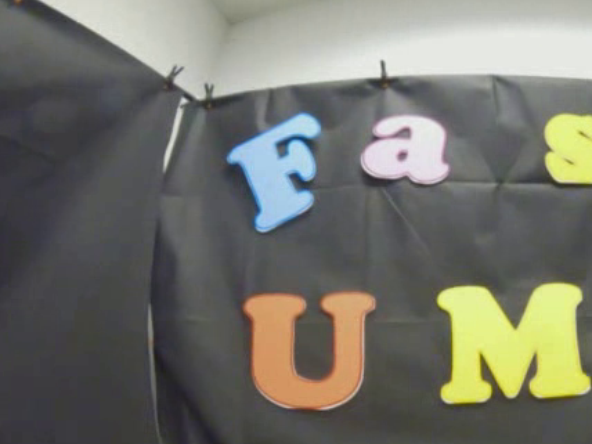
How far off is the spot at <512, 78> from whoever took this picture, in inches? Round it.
Roughly 46 in from the viewpoint.
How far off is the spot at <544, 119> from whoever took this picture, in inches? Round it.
Roughly 42 in from the viewpoint.
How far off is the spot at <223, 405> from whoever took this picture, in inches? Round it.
Roughly 38 in from the viewpoint.
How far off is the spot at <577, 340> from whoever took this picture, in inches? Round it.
Roughly 32 in from the viewpoint.
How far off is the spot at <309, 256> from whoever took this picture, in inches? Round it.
Roughly 43 in from the viewpoint.
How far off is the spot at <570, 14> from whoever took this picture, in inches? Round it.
Roughly 64 in from the viewpoint.
